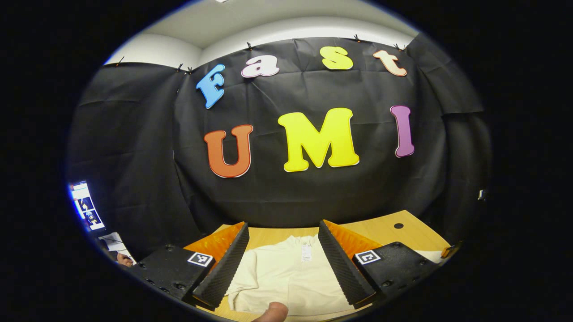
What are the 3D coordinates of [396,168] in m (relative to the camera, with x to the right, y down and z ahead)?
(0.545, 0.023, 0.550)

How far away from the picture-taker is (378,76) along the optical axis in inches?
20.54

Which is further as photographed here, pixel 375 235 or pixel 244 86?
pixel 244 86

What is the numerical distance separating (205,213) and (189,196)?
0.524 ft

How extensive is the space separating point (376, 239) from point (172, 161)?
1.169 metres

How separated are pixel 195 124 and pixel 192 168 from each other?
0.293 m

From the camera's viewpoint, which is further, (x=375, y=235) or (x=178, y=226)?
(x=178, y=226)

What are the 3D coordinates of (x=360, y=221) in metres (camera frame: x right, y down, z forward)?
(0.389, 0.334, 0.619)

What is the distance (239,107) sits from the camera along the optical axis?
66.7 cm

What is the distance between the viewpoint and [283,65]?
609mm

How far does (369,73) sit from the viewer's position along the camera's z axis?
0.532 meters

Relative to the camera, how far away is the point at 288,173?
24.97 inches

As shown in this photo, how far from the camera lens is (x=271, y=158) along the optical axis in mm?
644

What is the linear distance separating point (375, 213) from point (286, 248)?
49.1 cm

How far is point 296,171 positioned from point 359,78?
0.650 metres

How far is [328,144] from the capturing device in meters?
0.589

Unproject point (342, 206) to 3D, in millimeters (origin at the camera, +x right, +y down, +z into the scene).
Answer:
(270, 226, 619)

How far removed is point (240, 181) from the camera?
2.230ft

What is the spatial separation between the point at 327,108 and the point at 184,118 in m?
0.832

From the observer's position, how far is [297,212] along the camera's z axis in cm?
64.8
